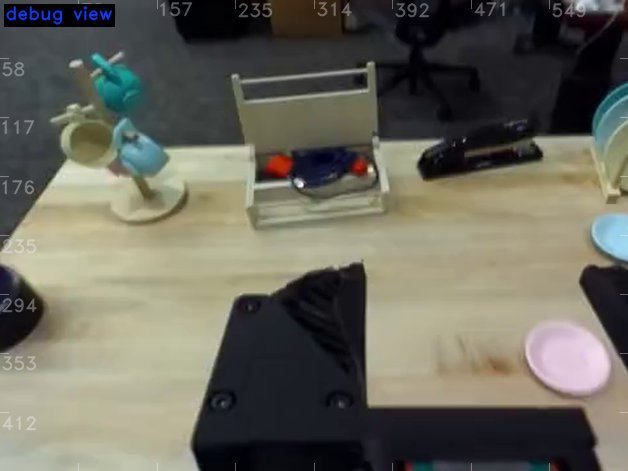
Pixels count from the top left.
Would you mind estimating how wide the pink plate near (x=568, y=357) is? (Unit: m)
0.084 m.
